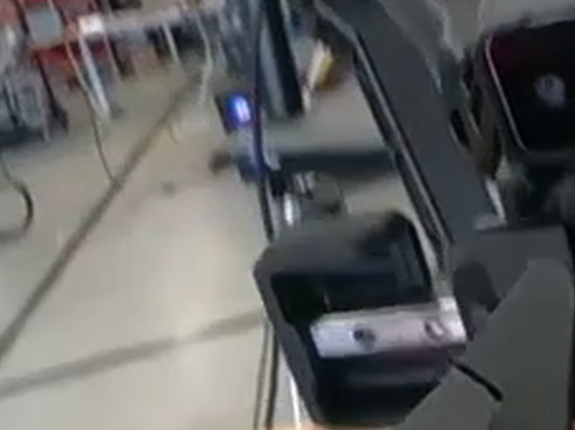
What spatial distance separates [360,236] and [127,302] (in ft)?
10.536

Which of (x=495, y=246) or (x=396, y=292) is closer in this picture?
(x=495, y=246)

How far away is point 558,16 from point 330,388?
12.3 cm

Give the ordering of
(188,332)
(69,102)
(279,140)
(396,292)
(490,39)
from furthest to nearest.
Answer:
(69,102) > (188,332) > (279,140) > (396,292) > (490,39)

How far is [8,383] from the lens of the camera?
9.890 feet

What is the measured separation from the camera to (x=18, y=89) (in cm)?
535.9

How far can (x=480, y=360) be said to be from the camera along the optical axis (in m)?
0.076

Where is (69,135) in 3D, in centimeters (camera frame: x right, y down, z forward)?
(-133.9, -52.3, 570.7)

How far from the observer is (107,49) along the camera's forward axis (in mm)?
5340

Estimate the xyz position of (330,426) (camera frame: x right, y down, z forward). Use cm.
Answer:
(1.3, 5.9, 23.9)

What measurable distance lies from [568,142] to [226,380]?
8.037ft

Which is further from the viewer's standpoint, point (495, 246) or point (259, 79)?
point (259, 79)

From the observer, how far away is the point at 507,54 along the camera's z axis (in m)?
0.183

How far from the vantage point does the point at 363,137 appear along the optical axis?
0.902 meters

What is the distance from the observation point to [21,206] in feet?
16.121

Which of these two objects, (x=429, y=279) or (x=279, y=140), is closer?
(x=429, y=279)

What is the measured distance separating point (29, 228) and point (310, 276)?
4.567 metres

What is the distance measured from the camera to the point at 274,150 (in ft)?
3.244

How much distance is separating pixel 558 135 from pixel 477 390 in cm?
13.9

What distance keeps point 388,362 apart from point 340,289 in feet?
0.082

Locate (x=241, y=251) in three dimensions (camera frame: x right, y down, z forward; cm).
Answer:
(-16.5, 14.5, 349.6)

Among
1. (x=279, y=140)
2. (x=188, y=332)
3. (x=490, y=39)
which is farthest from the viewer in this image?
(x=188, y=332)

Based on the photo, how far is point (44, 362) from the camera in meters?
3.073
